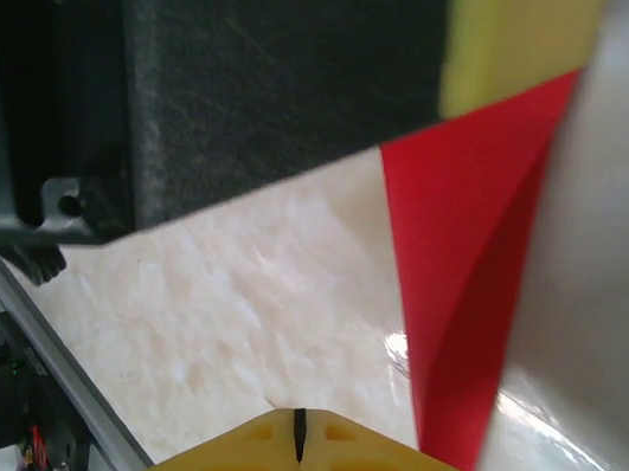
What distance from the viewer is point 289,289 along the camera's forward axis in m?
0.16

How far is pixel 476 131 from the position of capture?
114 mm

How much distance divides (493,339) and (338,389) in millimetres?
56

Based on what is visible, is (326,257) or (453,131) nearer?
(453,131)

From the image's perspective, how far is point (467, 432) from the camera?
0.12m

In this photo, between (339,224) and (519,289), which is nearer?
(519,289)

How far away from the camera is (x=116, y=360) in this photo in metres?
0.26

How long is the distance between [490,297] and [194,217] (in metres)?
0.13

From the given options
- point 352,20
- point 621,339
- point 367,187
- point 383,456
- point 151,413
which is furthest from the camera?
point 151,413

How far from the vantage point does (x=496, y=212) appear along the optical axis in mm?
112

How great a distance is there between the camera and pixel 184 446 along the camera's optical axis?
0.21 m

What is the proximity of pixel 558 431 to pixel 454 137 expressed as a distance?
2.88 inches

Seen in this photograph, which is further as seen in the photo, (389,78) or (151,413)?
(151,413)

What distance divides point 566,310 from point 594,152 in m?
0.03

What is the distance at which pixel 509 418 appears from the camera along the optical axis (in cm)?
11.2

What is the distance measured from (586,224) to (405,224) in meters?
0.04

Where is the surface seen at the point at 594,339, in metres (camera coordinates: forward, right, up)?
(0.100, 0.060, -0.022)

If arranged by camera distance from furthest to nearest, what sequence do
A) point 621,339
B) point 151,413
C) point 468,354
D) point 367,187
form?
1. point 151,413
2. point 367,187
3. point 468,354
4. point 621,339

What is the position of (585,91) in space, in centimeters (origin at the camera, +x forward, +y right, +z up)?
(10.0, 5.7, 3.0)

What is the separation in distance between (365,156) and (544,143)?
50mm

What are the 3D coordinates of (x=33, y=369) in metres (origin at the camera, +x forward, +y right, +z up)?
(0.346, -0.217, -0.104)

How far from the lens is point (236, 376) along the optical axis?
0.606 ft

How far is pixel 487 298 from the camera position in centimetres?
11.4
